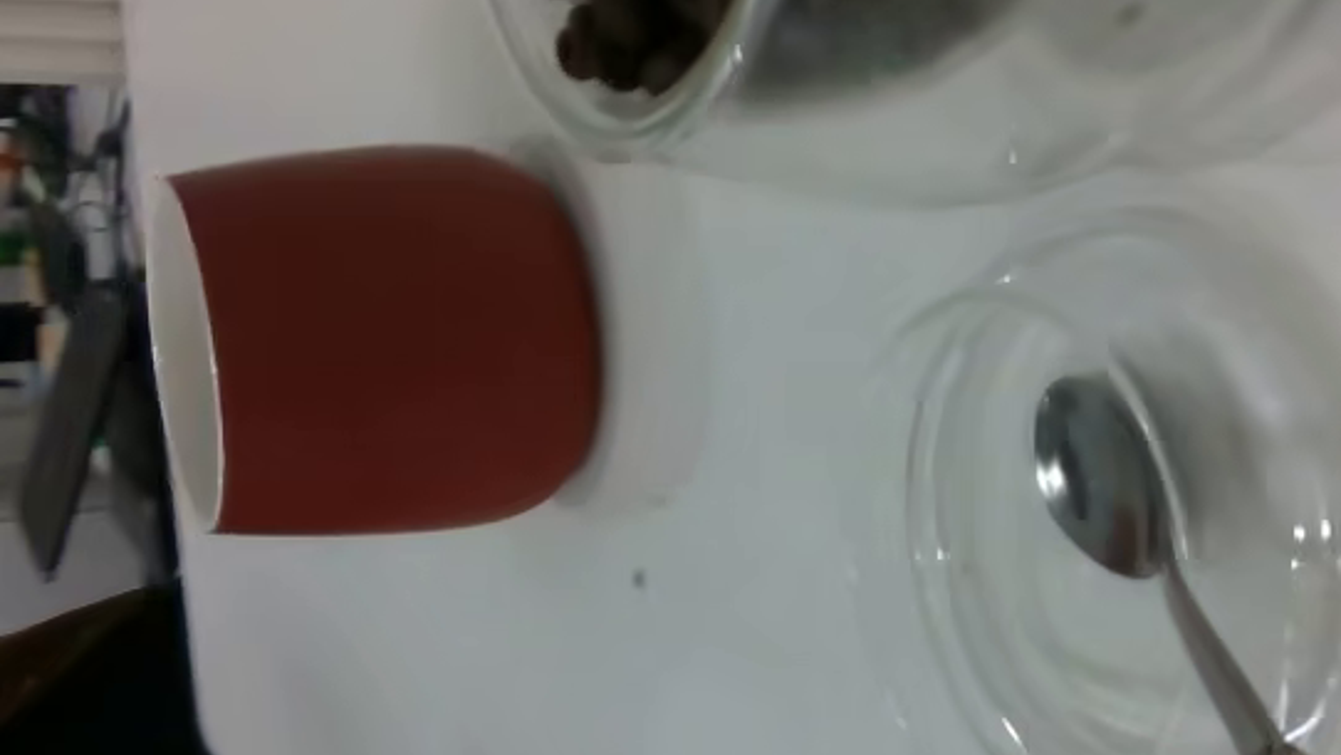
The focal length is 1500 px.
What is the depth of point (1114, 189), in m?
0.209
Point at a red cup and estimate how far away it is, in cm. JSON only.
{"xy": [372, 315], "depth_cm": 32.5}
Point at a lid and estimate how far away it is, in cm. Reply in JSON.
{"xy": [1047, 694], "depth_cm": 23.8}
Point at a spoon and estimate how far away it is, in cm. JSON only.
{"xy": [1097, 469], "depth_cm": 21.2}
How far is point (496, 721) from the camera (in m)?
0.471
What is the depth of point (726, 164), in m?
0.297
